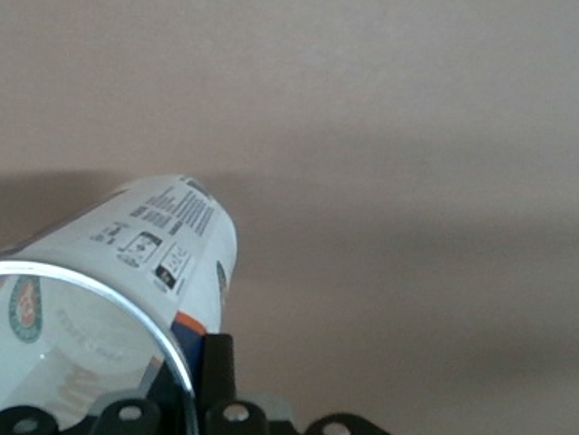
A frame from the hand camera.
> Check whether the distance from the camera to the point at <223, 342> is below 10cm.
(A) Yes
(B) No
B
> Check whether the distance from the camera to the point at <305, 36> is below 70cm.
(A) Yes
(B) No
A
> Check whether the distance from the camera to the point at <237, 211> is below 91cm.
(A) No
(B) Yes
B
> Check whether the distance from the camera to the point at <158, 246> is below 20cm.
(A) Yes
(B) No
A
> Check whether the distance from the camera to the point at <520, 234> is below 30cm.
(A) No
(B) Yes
A
